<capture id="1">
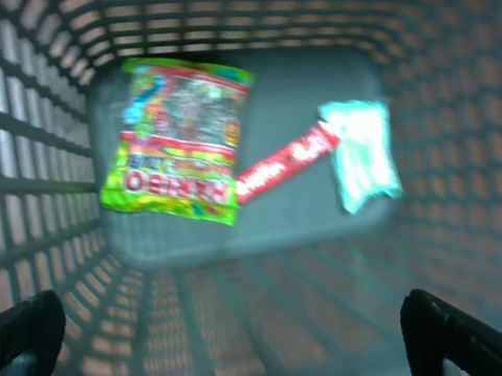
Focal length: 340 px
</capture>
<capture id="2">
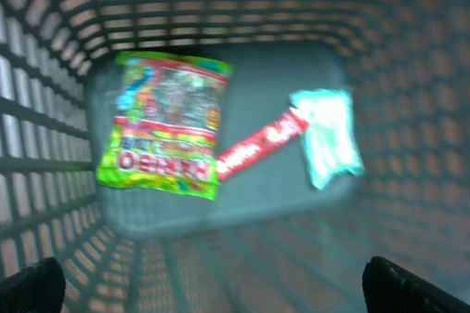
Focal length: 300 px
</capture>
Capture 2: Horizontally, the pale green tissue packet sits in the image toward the right.
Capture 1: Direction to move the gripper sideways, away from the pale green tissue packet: left.
